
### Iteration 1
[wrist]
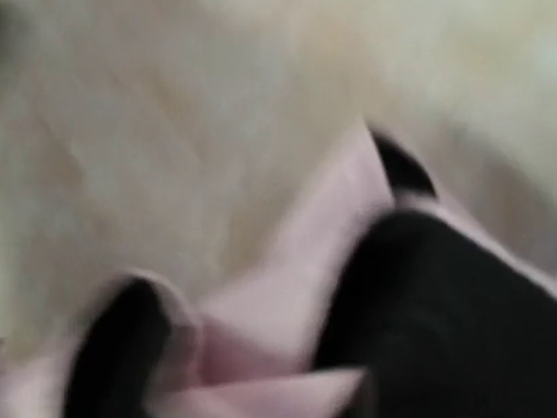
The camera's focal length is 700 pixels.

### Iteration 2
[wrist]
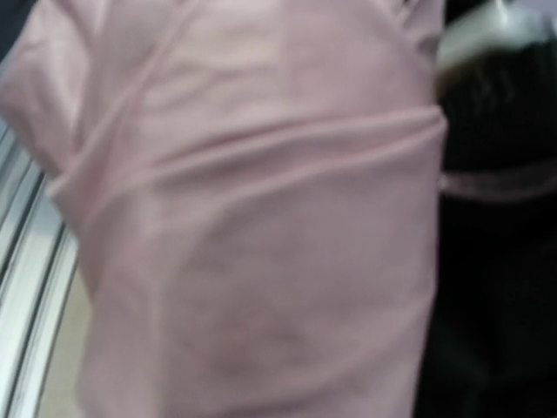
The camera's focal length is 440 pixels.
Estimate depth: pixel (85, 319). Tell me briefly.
It's roughly 0.274 m from the lens.

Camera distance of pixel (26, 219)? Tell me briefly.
Estimated at 0.294 m.

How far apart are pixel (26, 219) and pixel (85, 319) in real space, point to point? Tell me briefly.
0.086 m

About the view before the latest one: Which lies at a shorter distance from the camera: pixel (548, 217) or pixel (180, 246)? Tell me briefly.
The closer one is pixel (548, 217).

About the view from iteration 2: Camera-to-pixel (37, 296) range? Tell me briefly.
Roughly 0.269 m.

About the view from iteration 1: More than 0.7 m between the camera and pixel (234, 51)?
no

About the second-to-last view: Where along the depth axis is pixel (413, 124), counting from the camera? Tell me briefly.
It's about 0.225 m away.

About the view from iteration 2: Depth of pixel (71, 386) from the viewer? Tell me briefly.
Estimated at 0.248 m.

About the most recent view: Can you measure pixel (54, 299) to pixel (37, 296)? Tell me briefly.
I'd say 0.012 m.

